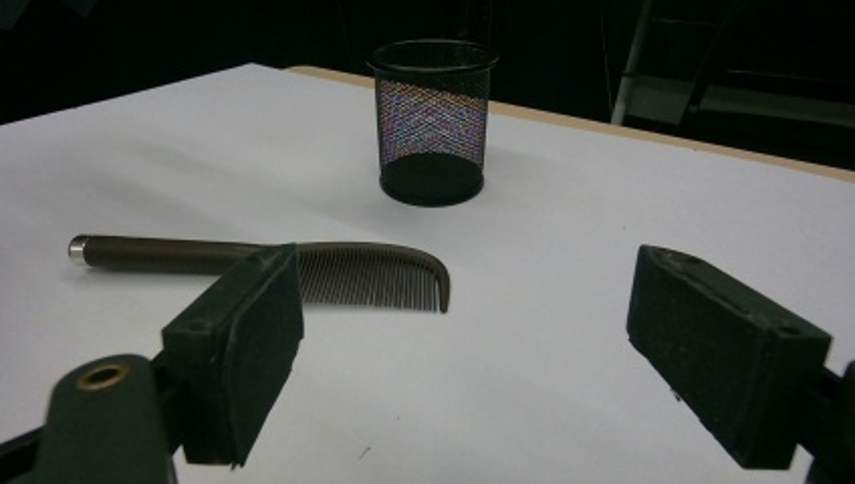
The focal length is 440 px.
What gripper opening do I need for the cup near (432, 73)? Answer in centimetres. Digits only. 7.4
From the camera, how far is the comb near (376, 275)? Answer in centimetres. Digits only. 25.4
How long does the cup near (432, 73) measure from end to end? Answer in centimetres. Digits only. 12.7
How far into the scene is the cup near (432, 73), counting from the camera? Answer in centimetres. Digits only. 26.1
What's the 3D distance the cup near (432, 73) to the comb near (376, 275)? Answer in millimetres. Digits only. 124
